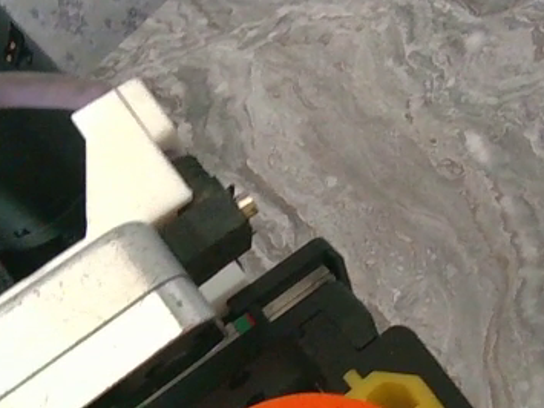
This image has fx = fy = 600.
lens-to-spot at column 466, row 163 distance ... 43.7 centimeters
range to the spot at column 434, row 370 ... 14.5 centimeters
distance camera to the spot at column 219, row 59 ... 61.9 centimeters
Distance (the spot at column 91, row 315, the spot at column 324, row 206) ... 37.3 centimeters
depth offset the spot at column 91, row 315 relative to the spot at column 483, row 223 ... -30.4 centimeters
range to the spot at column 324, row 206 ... 46.6 centimeters
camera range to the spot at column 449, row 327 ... 37.4 centimeters
